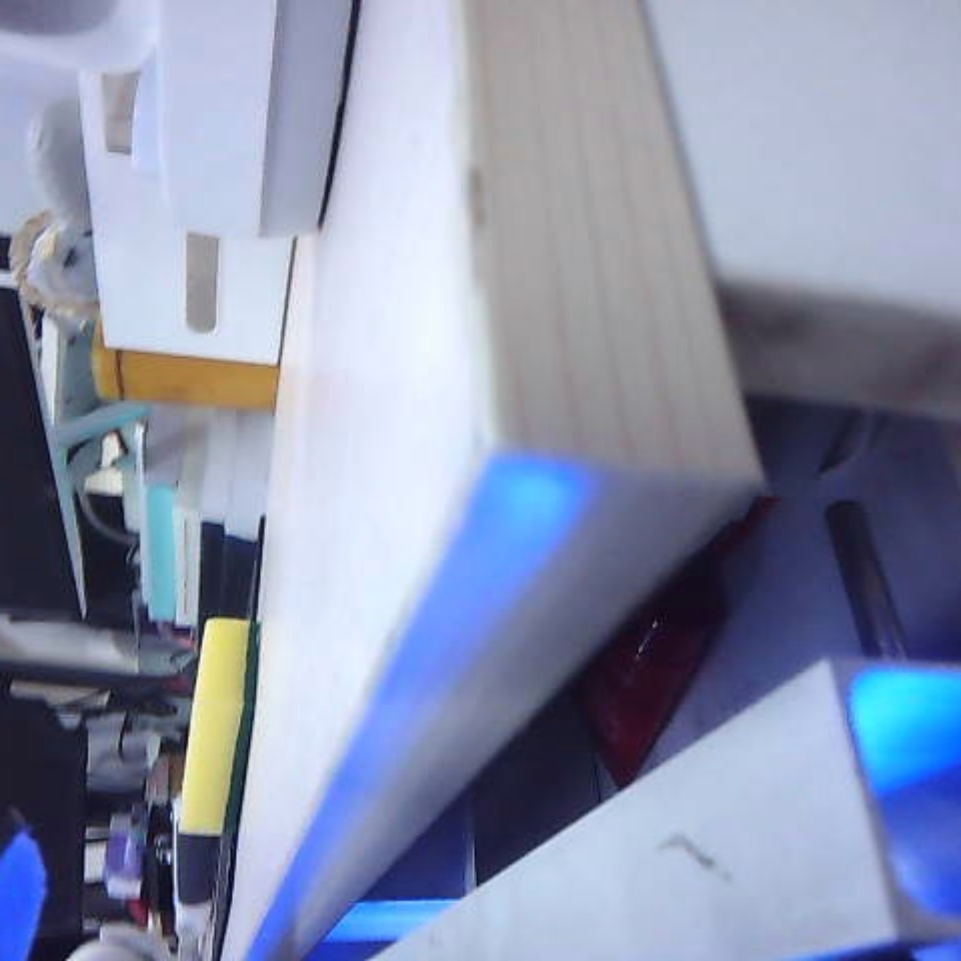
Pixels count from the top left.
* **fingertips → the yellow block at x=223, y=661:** 43.1 cm.
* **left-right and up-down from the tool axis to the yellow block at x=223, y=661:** Left 13.5 cm; down 26.7 cm.
